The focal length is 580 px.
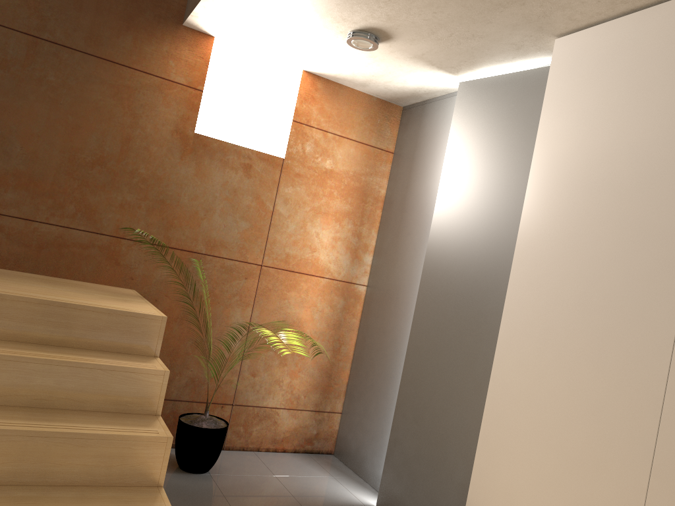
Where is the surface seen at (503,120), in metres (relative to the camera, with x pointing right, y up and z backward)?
(0.88, 0.70, -3.11)

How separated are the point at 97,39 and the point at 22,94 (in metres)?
0.51

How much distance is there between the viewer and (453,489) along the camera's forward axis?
9.65 feet

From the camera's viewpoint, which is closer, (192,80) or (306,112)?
(192,80)

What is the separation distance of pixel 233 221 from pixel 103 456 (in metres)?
1.92

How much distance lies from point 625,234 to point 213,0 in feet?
7.54

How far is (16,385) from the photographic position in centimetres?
209

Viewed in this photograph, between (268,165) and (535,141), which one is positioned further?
(268,165)

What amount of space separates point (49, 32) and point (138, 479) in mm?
2437

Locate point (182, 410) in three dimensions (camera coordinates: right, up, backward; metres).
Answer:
(-0.96, -0.97, -3.62)

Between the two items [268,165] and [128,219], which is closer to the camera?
[128,219]

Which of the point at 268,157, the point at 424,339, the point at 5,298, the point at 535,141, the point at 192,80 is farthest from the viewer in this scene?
the point at 268,157

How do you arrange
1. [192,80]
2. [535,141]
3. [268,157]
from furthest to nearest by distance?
[268,157]
[192,80]
[535,141]

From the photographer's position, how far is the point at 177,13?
136 inches

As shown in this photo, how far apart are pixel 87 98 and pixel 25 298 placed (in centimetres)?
143

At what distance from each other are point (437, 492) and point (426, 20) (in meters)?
2.36

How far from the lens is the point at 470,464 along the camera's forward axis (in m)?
2.89

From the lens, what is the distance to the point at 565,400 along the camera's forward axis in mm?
2258

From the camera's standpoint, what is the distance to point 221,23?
10.9ft

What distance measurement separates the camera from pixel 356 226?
4.10m

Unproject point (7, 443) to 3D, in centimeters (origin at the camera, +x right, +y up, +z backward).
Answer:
(-105, -61, -186)

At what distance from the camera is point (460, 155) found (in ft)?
10.9

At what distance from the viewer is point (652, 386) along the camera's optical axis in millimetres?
1966
